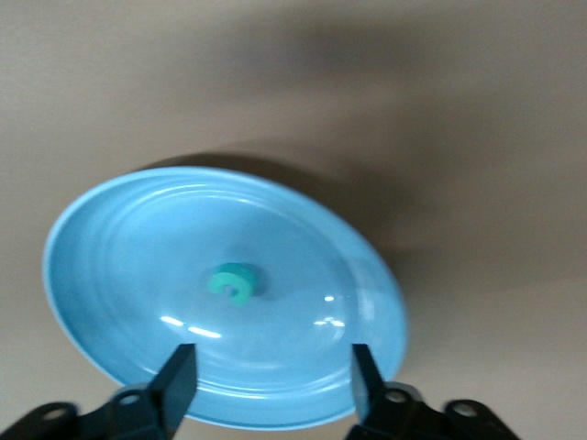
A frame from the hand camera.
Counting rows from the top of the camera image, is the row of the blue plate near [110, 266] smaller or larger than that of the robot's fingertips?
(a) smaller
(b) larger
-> a
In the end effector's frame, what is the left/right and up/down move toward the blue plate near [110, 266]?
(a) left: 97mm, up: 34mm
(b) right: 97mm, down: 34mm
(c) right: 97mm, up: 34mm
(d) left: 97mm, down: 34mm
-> a
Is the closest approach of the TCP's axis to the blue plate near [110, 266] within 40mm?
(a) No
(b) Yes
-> a
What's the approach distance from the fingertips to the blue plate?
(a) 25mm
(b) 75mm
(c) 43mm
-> c
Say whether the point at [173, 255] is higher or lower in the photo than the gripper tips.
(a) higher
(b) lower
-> a
